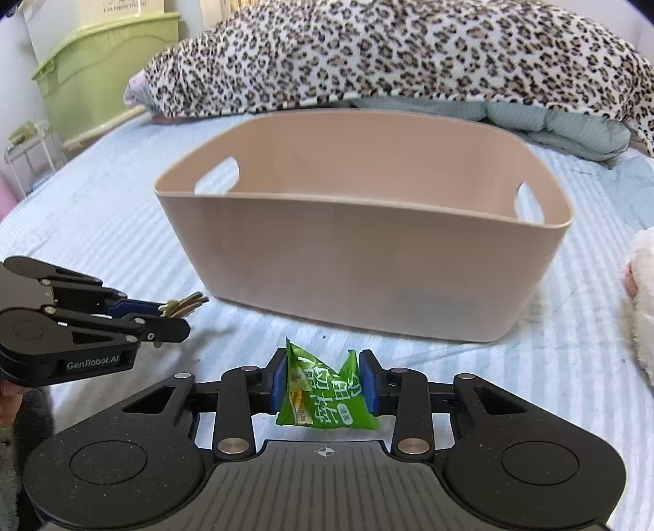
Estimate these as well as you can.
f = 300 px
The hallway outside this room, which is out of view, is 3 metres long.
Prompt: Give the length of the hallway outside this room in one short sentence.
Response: The hallway is 3 metres long.

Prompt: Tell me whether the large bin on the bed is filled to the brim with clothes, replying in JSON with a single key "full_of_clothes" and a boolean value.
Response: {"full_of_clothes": false}

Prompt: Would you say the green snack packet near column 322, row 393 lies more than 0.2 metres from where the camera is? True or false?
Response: false

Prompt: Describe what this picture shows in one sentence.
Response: A black gripper holds a green packet in front of a beige plastic bin on a bed with light blue striped bedding, with a second gripper at the left and a leopard-print cover behind.

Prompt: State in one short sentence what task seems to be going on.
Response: A gripper seems to be picking up a small green packet, perhaps to put it in the bin.

